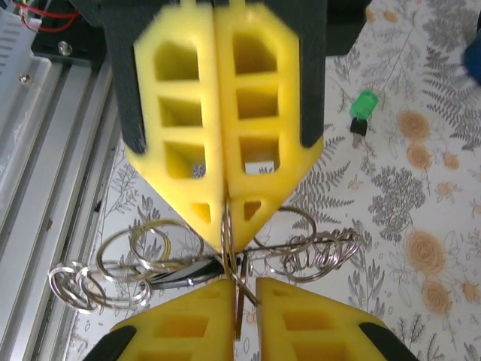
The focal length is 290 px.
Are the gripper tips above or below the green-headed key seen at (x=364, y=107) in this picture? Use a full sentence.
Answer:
The gripper tips appear below the green-headed key seen at (x=364, y=107) in the picture.
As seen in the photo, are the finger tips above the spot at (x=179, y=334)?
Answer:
Yes.
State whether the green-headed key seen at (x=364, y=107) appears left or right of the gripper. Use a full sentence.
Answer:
Compared with the jaws, the green-headed key seen at (x=364, y=107) is off to the right.
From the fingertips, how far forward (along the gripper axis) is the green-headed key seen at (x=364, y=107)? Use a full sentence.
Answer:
In the gripper's forward direction, the gap from the tips to the green-headed key seen at (x=364, y=107) measures 0.264 m.
